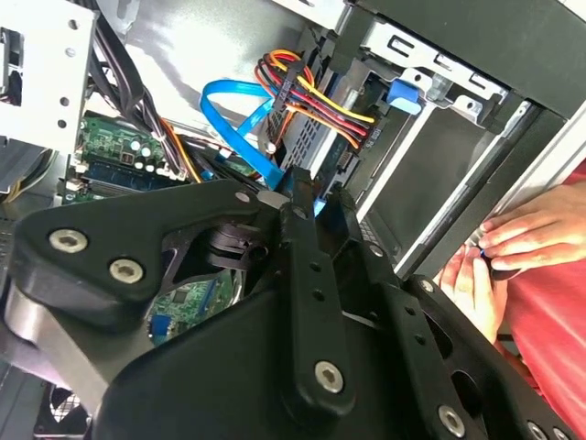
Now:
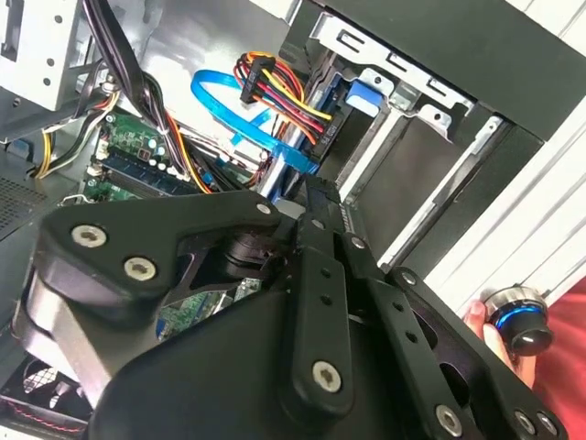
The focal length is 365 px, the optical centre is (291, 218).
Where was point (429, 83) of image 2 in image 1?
[471, 79]
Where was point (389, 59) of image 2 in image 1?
[436, 59]
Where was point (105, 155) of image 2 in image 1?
[85, 166]
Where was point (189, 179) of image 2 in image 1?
[185, 178]
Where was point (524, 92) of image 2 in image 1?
[555, 78]
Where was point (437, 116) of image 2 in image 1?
[469, 105]
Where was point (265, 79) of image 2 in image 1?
[300, 86]
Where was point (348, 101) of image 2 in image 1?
[390, 102]
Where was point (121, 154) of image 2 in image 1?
[100, 161]
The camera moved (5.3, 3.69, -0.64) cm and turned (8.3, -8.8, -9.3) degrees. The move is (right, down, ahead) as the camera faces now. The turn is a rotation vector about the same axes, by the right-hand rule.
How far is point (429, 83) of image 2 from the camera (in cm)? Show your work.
Match in image 1: (471, 79)
Lens distortion: small
With the camera's turn undone = (471, 79) rotated by (-8.3, 8.8, 9.3) degrees = (556, 163)
Shift in x = 556 - 429 = 127 px
Pixels from centre = 556 - 291 = 265 px
Depth = (focal length · move right - pixels from centre · move ahead) / shift = (365 · 5.3 - 265 · (-0.64)) / 127 = (1934.5 - (-169.6)) / 127 = 2104.1 / 127 = 16.6 cm
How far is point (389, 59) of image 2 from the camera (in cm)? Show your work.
Match in image 1: (436, 59)
Lens distortion: small
With the camera's turn undone = (436, 59) rotated by (-8.3, 8.8, 9.3) degrees = (518, 139)
Shift in x = 518 - 389 = 129 px
Pixels from centre = 518 - 291 = 227 px
Depth = (focal length · move right - pixels from centre · move ahead) / shift = (365 · 5.3 - 227 · (-0.64)) / 129 = (1934.5 - (-145.28)) / 129 = 2079.78 / 129 = 16.1 cm
